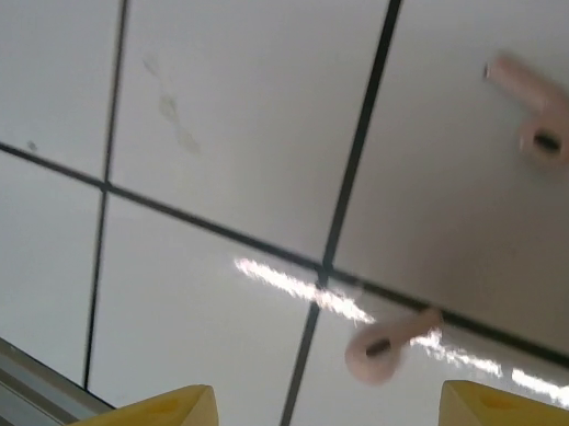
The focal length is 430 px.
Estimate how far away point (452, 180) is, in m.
0.12
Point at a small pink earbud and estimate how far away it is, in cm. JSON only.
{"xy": [553, 136], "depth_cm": 10.7}
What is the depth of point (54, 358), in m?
0.21
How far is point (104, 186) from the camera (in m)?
0.17
